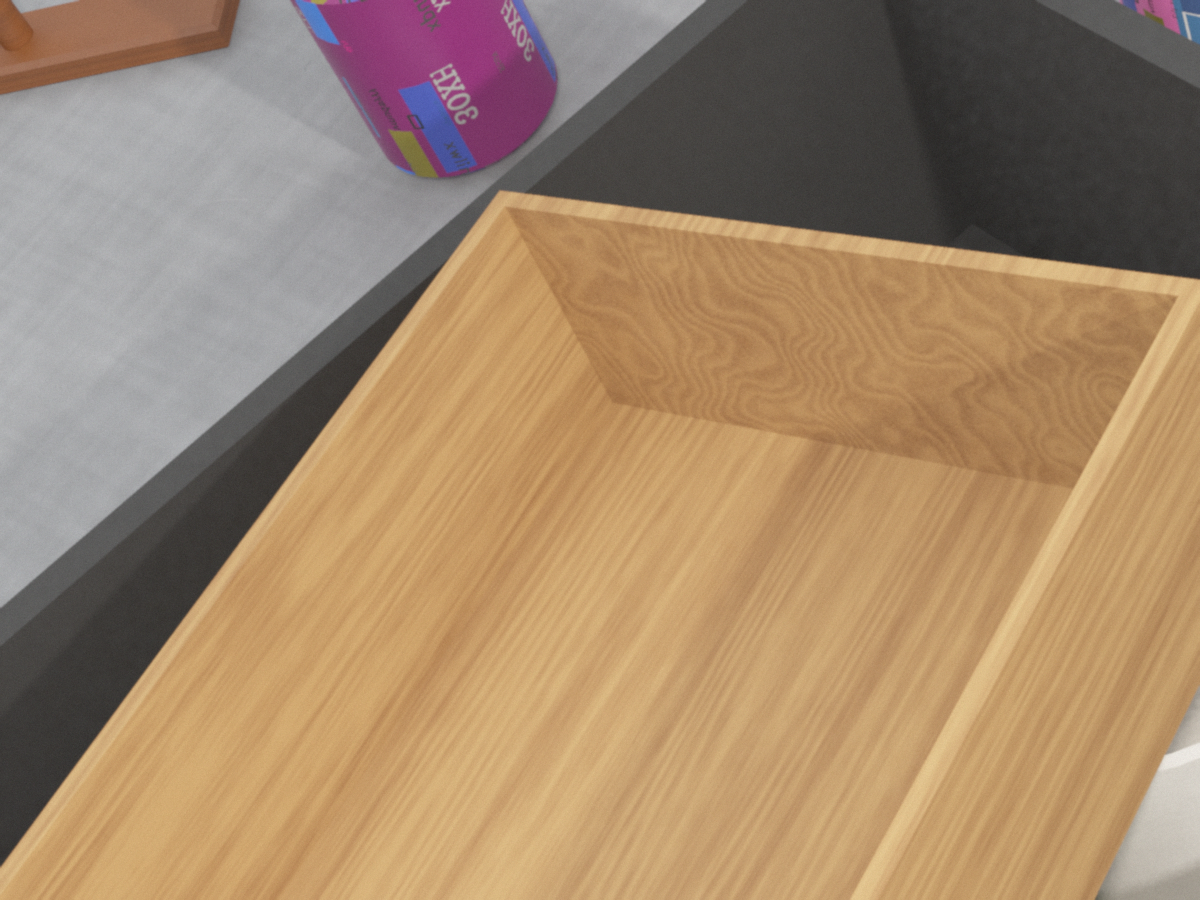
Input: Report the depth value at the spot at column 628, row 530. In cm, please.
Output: 55.9 centimeters
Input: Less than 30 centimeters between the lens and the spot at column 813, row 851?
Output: no
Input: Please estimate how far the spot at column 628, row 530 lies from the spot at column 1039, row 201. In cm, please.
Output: 15.1 centimeters
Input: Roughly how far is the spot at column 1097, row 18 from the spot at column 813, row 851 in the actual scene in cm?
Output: 19.4 centimeters
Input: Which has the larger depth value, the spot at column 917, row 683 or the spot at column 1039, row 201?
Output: the spot at column 1039, row 201
